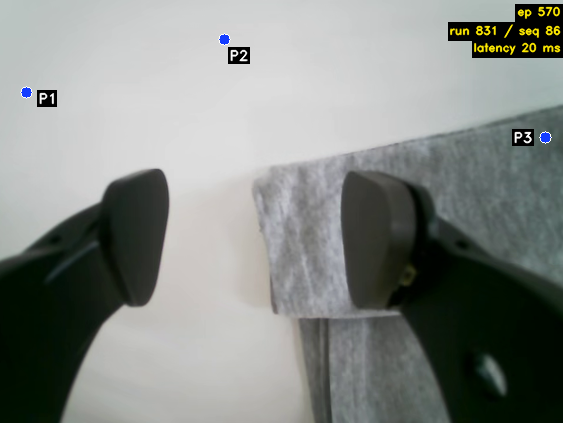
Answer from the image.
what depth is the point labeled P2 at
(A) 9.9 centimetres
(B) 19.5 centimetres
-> (B)
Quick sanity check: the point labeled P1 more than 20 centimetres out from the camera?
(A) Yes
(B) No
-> (A)
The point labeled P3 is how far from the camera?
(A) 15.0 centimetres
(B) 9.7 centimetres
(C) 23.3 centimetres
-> (A)
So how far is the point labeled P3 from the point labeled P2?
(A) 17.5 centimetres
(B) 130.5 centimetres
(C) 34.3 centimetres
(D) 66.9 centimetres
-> (A)
